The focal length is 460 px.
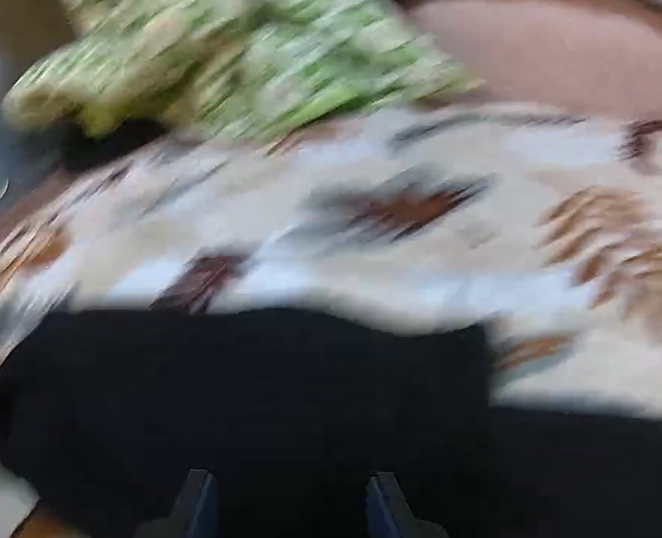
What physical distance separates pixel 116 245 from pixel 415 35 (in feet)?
1.314

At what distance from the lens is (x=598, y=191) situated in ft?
1.003

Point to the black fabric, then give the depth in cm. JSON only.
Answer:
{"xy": [275, 402], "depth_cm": 17.4}

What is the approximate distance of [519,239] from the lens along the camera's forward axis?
10.99 inches

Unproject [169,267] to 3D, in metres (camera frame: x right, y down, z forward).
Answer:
(-0.121, -0.004, 0.334)

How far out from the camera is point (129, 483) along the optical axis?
16.3cm

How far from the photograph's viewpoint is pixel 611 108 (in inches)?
17.95

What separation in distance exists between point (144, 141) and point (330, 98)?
0.324 meters

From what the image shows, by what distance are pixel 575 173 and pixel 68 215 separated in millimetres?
551

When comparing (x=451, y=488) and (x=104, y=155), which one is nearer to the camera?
(x=451, y=488)

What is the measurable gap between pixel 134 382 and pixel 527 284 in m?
0.213

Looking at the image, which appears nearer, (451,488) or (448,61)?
(451,488)

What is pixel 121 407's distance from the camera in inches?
7.42

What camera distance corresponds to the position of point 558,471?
14.3cm

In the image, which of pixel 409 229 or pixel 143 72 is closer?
pixel 409 229

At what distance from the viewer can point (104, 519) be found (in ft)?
0.533

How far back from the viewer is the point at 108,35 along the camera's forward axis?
1.932 ft

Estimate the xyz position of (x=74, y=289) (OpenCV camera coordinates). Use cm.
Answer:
(-20.8, 0.9, 33.5)
